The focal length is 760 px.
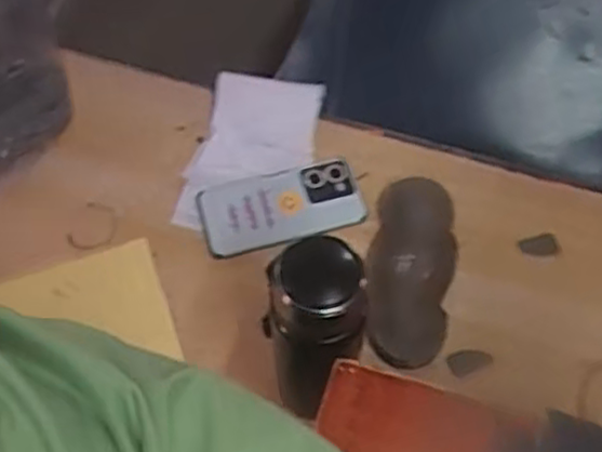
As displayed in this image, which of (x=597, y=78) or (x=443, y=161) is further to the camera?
(x=597, y=78)

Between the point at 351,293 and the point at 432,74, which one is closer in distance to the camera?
the point at 351,293

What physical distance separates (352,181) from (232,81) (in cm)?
19.0

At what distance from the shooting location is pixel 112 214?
0.82m

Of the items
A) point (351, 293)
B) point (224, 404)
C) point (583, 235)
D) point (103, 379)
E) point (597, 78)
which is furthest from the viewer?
point (597, 78)

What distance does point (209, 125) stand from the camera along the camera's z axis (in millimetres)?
857

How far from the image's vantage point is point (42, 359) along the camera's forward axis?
0.28 metres

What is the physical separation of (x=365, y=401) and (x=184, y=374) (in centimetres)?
16.0

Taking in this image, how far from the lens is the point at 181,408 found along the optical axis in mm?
304

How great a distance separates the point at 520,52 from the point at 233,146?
589mm

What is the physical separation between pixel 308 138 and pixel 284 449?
572 mm

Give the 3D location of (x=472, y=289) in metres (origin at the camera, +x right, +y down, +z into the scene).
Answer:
(0.172, 0.063, 0.759)

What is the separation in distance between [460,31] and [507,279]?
590mm

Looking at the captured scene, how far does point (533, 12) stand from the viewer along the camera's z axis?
4.055ft

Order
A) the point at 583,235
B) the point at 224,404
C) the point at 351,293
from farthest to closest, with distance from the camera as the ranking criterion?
the point at 583,235 > the point at 351,293 > the point at 224,404

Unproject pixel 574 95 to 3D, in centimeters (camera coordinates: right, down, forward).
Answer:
(42.8, -20.4, 118.5)

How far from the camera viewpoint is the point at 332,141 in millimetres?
828

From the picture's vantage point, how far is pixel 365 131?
33.61 inches

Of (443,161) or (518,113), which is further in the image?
(518,113)

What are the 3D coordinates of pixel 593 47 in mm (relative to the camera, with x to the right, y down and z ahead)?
(454, -278, 1173)

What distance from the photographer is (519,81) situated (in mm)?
1195

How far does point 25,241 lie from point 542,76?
803mm

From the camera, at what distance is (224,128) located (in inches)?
34.58
